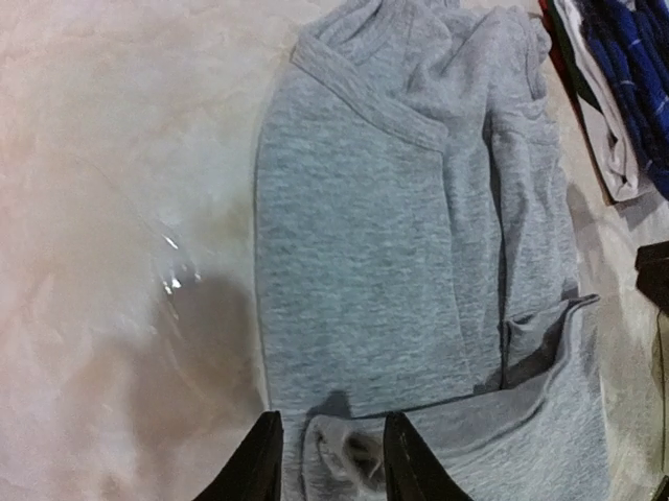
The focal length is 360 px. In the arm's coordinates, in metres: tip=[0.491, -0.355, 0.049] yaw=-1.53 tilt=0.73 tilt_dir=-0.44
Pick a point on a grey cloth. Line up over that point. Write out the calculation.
Grey cloth: at (416, 291)
Where the gripper would land: (297, 402)
Error right in the picture ≈ 0.054 m
Error up in the picture ≈ 0.044 m
Picture right, in the arm's axes = (cos(yaw), sin(yaw)) = (cos(-1.53), sin(-1.53)) = (0.041, -0.999)
Picture up, in the arm's axes = (-sin(yaw), cos(yaw)) = (0.999, 0.041)
Move = error right * picture right + error up * picture up = 0.054 * (0.041, -0.999) + 0.044 * (0.999, 0.041) = (0.046, -0.052) m
New position = tip + move = (0.491, -0.355) + (0.046, -0.052) = (0.537, -0.407) m
Distance to move = sqrt(0.046^2 + (-0.052)^2) = 0.069 m
Already lined up (within 0.02 m)? 0.069 >= 0.02, so no
